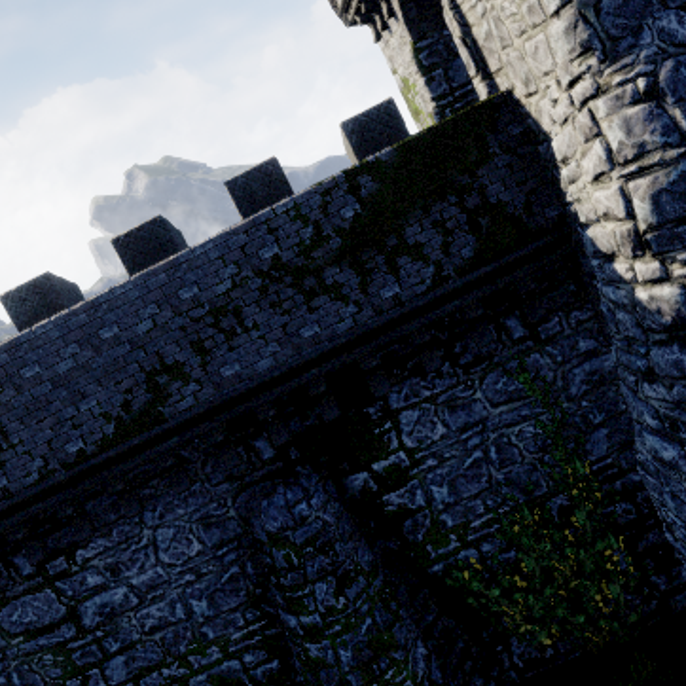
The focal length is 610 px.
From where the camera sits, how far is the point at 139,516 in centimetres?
1130

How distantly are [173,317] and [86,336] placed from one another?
150cm

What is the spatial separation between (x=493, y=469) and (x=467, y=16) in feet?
26.1

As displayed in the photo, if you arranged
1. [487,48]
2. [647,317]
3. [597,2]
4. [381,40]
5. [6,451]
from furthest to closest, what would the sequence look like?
[381,40] → [6,451] → [487,48] → [647,317] → [597,2]

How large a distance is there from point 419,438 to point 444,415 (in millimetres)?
612

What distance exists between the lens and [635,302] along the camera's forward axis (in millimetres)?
8149

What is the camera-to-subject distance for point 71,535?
1128 centimetres

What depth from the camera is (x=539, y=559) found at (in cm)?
1202

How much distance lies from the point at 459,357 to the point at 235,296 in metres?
4.13

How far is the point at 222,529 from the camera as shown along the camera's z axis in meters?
11.5

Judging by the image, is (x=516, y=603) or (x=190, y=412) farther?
(x=516, y=603)

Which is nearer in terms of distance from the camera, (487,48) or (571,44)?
(571,44)

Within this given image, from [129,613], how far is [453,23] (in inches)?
477

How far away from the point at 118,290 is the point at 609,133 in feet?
24.8

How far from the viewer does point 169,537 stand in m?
11.4

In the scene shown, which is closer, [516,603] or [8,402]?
[8,402]

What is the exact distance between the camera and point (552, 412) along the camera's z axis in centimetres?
1142

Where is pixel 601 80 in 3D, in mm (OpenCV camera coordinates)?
(3119, -3214, 7308)

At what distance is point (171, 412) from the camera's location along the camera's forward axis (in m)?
10.4

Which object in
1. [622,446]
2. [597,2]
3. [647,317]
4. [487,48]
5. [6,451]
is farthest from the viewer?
[622,446]

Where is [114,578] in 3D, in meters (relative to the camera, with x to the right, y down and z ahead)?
(-4.31, 4.35, 11.55)

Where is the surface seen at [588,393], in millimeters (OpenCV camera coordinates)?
(4389, 847, 11441)

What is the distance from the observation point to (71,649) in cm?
1182
